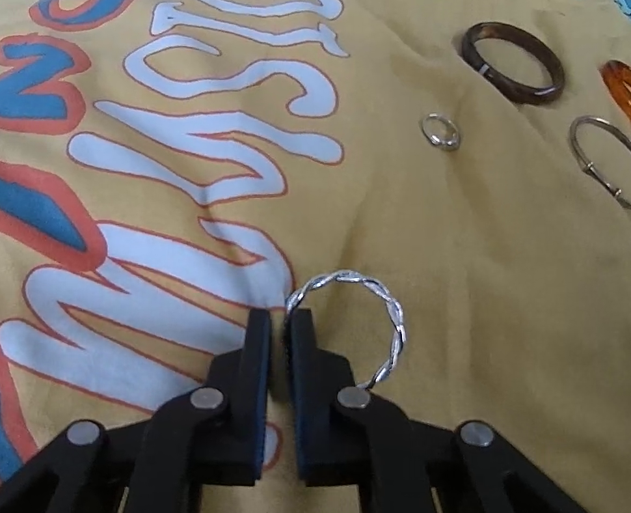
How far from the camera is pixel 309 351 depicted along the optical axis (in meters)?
0.102

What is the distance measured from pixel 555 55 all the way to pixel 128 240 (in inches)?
11.23

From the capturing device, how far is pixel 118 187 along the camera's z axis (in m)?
0.137

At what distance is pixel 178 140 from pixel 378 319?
0.348 ft

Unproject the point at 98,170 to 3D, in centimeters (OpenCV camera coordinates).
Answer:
(-8.6, -3.3, 14.0)

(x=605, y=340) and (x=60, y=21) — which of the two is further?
(x=60, y=21)

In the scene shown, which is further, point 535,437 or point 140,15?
point 140,15

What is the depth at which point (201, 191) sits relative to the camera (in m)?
0.142

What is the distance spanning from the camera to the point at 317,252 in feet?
0.453

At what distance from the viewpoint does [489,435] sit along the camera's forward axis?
0.068 metres

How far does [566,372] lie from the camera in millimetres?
125

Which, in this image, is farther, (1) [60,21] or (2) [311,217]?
(1) [60,21]

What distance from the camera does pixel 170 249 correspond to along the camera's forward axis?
5.02 inches

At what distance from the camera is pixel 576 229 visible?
0.514 ft

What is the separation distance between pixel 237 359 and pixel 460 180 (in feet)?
0.389

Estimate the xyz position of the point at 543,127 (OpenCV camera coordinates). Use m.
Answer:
(0.129, -0.067, 0.189)

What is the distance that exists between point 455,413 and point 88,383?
0.115 meters
